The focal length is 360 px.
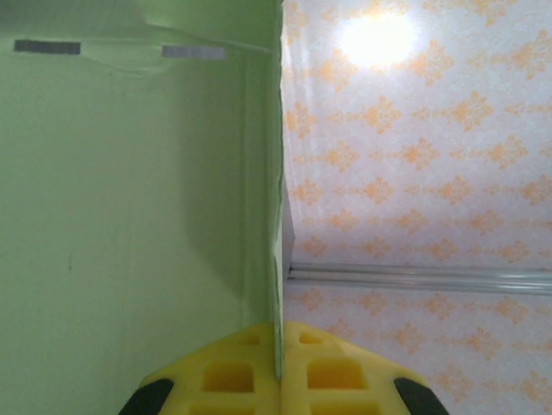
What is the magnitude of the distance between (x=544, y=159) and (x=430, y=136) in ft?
0.559

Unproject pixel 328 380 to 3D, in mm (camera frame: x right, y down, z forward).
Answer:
(11, 36, 73)

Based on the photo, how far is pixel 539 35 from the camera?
0.418 m

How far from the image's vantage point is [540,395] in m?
0.524

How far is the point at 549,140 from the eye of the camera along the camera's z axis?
1.630 ft

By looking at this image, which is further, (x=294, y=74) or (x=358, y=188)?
(x=358, y=188)

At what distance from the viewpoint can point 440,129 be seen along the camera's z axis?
1.702 feet

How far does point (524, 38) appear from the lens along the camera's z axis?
0.423m

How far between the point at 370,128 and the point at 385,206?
157 millimetres

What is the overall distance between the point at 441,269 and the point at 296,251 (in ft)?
0.953

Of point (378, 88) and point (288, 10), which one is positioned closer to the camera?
point (288, 10)

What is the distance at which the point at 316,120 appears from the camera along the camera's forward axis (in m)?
0.545

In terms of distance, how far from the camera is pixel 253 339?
0.081 m

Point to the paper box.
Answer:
[123, 217]

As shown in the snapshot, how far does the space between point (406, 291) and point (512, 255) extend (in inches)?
8.00

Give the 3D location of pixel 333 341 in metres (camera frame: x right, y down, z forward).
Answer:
(0.013, 0.030, 0.079)

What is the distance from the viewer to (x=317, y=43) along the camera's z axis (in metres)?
0.471

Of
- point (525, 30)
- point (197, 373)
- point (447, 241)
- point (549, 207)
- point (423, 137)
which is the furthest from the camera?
point (447, 241)
